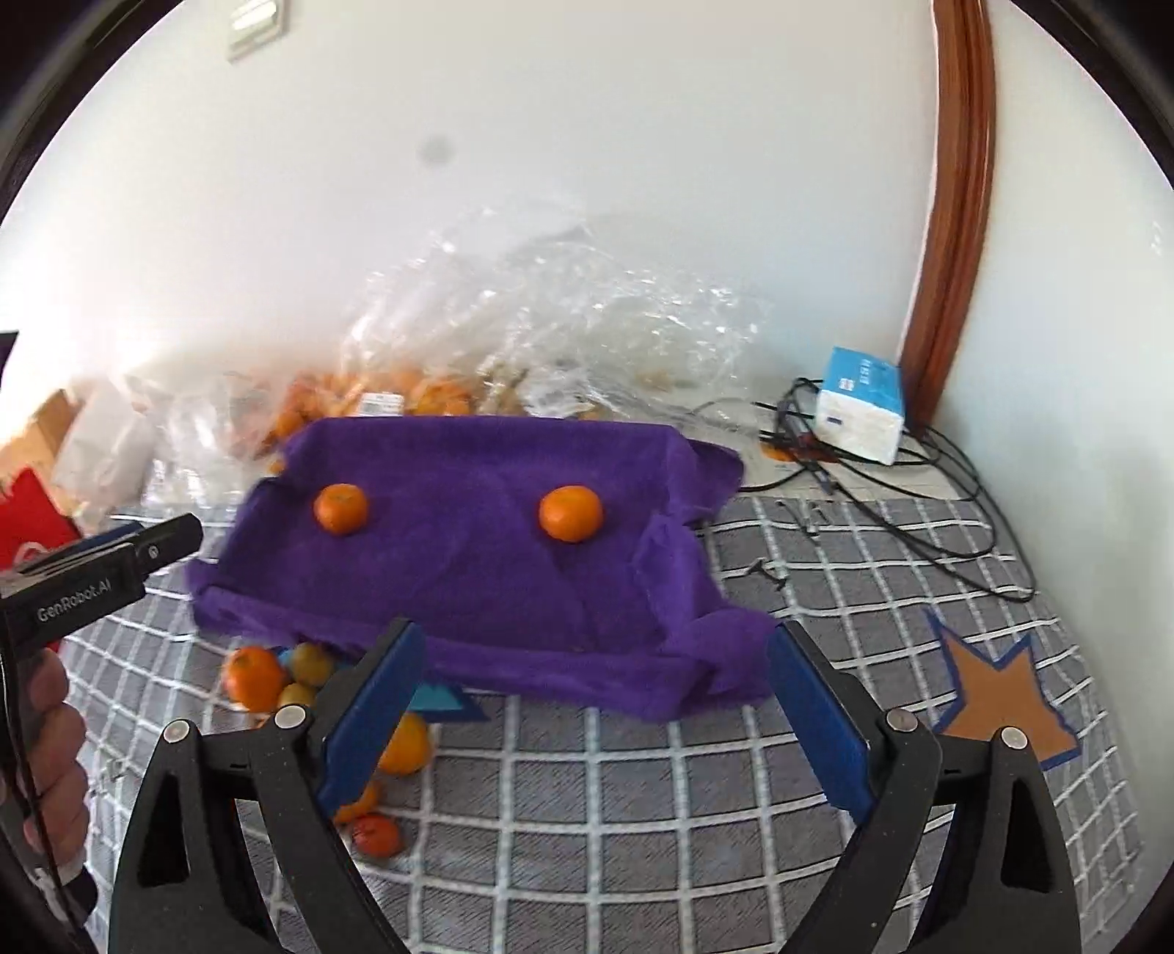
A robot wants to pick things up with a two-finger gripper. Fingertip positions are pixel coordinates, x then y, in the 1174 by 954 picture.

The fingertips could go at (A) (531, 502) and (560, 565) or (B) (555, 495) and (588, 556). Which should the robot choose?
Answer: B

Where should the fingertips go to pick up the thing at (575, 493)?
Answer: [[524, 506], [626, 536]]

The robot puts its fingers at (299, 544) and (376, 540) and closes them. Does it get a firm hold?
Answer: No

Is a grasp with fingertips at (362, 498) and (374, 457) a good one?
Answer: No

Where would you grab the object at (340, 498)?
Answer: [[312, 514], [386, 512]]

